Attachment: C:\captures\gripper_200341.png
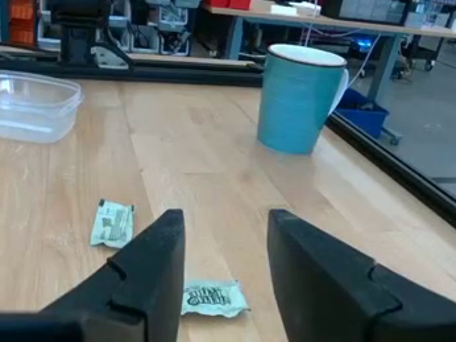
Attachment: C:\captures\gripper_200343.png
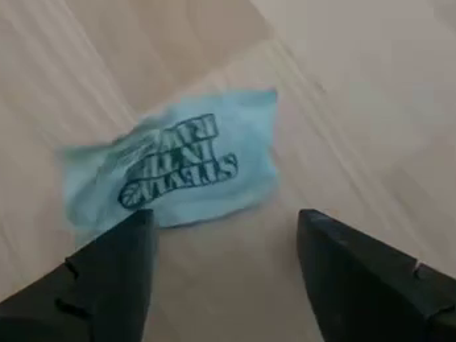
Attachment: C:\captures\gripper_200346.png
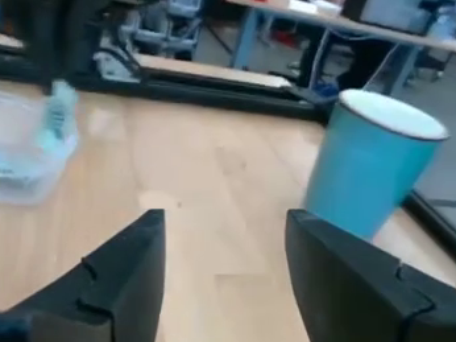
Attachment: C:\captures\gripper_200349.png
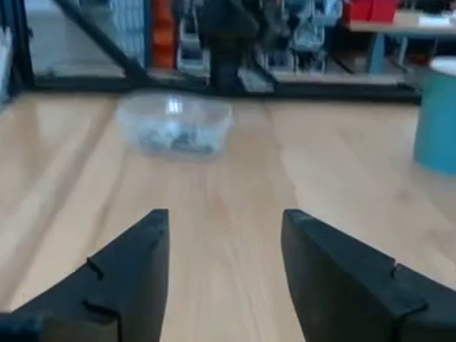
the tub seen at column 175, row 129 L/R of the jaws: left
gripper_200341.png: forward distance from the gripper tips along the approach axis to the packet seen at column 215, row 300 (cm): 14.7
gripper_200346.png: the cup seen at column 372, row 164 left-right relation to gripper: right
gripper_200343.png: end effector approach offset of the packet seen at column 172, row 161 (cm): 1.2
